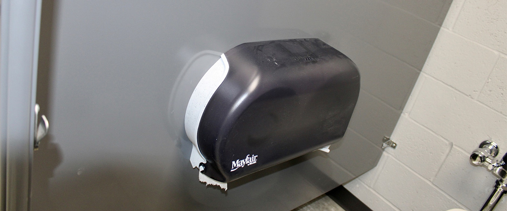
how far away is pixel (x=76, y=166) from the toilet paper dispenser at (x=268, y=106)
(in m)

0.439 m

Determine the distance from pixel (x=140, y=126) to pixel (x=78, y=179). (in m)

0.175 m

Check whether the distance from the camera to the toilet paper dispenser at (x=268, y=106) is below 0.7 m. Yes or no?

no

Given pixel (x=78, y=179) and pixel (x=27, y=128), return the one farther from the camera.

pixel (x=78, y=179)

